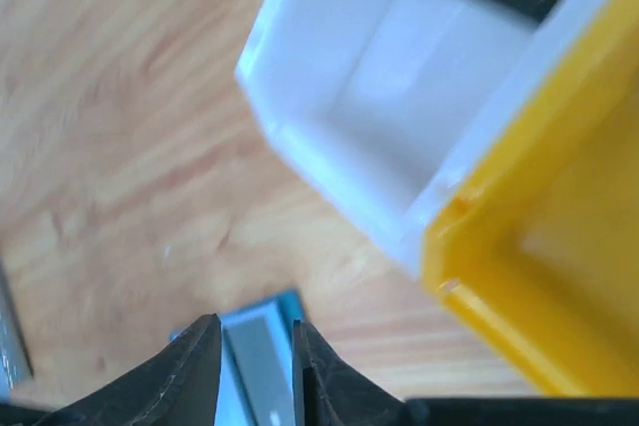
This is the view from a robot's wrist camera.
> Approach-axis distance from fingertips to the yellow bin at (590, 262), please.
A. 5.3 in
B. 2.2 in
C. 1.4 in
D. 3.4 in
B
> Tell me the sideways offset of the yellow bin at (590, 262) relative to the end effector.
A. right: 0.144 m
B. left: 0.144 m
A
